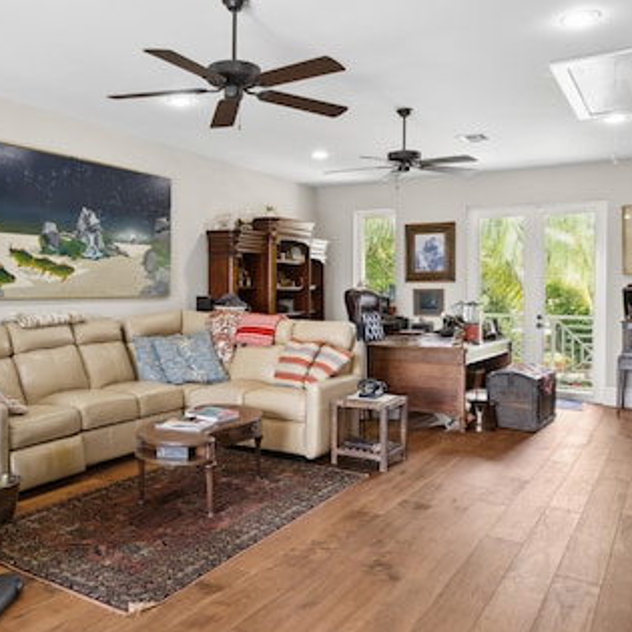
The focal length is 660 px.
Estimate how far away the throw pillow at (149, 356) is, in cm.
533.6
